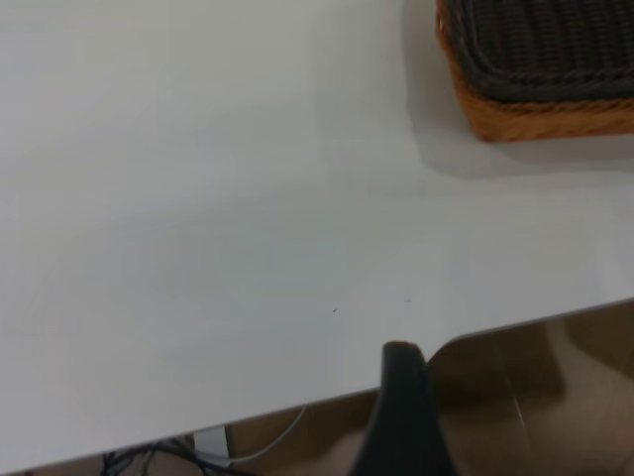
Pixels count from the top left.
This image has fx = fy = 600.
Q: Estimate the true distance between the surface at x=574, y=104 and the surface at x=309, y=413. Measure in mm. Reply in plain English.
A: The Euclidean distance from the surface at x=574, y=104 to the surface at x=309, y=413 measures 916 mm.
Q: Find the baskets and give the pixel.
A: x=539, y=59
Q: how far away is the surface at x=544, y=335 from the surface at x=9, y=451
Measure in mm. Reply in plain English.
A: From the surface at x=9, y=451 to the surface at x=544, y=335 it is 1116 mm.
